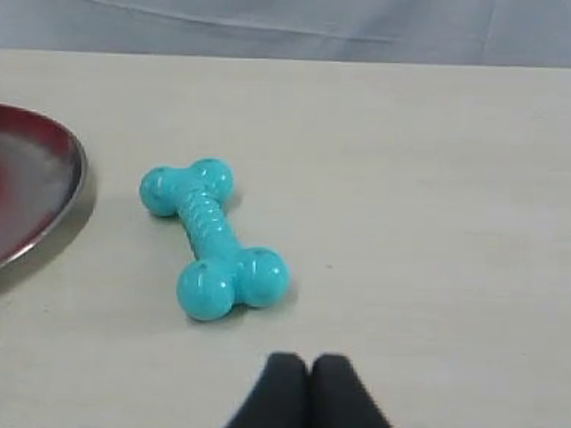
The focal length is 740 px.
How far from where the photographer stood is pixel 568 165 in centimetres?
51.1

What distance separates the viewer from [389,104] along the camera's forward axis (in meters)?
0.597

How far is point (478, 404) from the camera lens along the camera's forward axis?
338 mm

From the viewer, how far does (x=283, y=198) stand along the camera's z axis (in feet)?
1.586

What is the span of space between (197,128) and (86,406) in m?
0.276

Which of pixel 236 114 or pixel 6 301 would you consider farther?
pixel 236 114

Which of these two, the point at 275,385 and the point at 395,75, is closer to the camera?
the point at 275,385

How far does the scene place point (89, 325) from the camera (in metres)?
0.389

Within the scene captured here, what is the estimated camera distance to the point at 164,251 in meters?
0.440

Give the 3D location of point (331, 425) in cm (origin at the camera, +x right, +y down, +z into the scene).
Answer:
(0.6, 2.6, 9.2)

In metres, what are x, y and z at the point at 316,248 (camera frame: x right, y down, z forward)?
(0.018, 0.021, 0.439)

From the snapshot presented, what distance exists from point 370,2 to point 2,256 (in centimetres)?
72.0

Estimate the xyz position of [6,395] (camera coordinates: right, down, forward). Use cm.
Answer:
(-13.1, 8.5, 35.0)

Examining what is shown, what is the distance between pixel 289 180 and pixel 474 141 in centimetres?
14.4

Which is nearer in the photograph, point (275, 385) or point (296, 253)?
point (275, 385)

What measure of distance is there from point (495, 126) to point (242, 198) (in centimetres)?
20.8

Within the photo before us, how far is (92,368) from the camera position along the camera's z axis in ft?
1.192

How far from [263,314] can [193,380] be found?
0.056m

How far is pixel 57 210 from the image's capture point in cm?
45.5

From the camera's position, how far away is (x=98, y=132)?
56.7 cm

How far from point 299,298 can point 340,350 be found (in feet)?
0.148

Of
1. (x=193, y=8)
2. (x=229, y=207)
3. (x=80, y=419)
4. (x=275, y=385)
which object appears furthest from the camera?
(x=193, y=8)

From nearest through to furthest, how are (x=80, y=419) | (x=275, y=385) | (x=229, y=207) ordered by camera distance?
(x=275, y=385) → (x=80, y=419) → (x=229, y=207)
